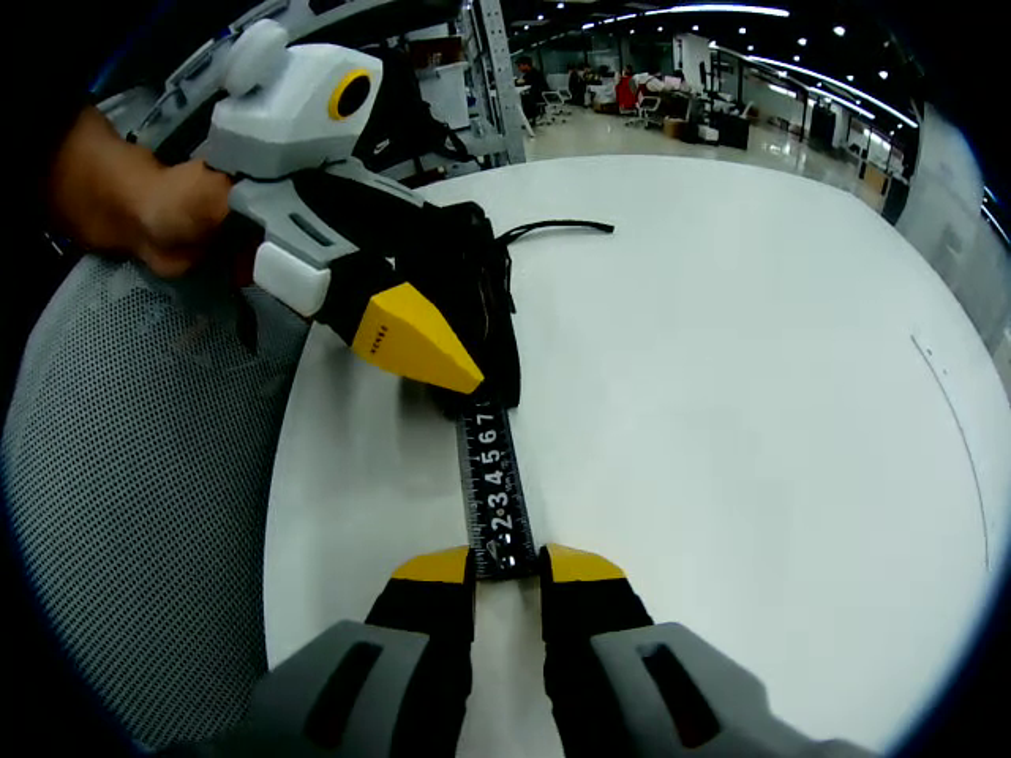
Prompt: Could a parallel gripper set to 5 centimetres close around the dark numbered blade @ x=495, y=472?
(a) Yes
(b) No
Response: a

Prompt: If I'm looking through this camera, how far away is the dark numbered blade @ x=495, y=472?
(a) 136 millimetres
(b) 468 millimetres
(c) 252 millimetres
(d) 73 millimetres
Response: a

